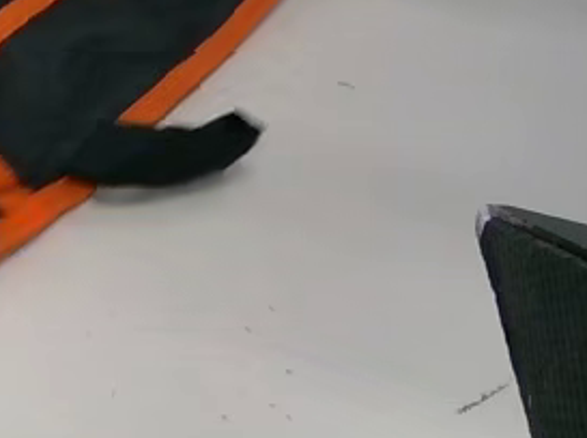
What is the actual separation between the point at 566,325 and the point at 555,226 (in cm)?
1.2

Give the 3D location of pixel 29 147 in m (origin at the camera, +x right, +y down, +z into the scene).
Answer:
(-0.074, -0.020, 0.231)

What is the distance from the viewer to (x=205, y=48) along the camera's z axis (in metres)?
0.269

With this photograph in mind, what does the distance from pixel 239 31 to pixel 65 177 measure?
8.3 centimetres

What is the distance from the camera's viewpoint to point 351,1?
29.1 cm

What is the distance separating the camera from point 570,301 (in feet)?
0.286

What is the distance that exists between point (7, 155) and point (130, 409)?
86mm

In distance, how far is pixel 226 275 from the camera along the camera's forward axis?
0.683 feet

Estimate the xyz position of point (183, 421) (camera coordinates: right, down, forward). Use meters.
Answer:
(-0.024, 0.043, 0.182)

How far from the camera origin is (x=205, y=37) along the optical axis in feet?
0.905

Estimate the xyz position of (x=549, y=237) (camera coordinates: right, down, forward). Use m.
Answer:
(0.026, 0.002, 0.092)

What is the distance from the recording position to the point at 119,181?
0.735 ft

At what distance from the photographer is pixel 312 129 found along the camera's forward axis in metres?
0.246

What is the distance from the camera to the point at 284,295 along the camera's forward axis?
0.678 ft

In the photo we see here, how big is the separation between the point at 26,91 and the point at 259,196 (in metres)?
0.079

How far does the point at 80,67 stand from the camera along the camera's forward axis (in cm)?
25.7
